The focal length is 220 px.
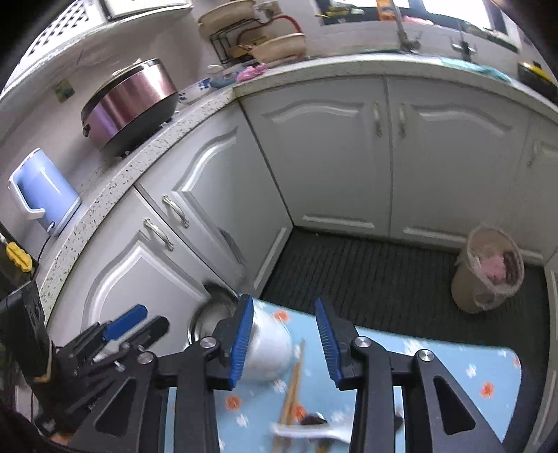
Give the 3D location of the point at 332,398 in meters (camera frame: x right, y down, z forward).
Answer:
(0.069, 0.202, 0.230)

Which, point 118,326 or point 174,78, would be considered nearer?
point 118,326

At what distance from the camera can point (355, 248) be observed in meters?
0.945

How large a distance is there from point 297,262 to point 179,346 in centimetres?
63.3

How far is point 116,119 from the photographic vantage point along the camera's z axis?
13.51 inches

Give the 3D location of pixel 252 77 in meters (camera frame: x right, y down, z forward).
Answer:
(-0.090, -0.536, 0.520)

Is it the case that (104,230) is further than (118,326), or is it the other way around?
(104,230)

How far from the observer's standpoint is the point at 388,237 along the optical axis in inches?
33.75

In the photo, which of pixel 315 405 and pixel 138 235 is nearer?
pixel 315 405

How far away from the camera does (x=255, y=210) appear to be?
78.0 centimetres

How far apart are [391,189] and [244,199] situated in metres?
0.509

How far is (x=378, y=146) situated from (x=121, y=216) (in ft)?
2.274

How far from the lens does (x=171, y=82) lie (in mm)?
395

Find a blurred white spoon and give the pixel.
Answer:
[310,432]

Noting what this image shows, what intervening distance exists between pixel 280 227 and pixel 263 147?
37.2cm

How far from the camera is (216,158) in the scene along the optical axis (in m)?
0.568

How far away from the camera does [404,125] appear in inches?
17.62

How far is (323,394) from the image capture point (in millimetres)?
236
